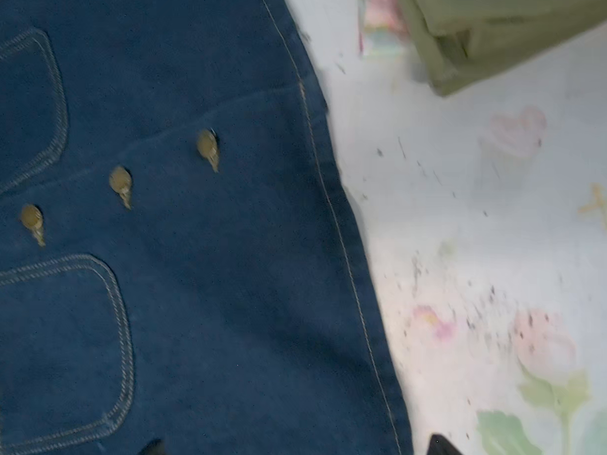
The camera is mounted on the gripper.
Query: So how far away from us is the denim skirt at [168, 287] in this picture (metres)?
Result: 0.242 metres
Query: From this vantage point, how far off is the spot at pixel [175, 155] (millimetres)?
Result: 260 millimetres
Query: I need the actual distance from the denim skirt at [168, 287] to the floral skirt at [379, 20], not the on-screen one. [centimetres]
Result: 23.1 centimetres
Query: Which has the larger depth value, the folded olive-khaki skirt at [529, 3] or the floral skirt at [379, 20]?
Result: the floral skirt
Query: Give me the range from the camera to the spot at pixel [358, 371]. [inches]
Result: 8.6 inches
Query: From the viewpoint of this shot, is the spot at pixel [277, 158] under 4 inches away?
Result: nope
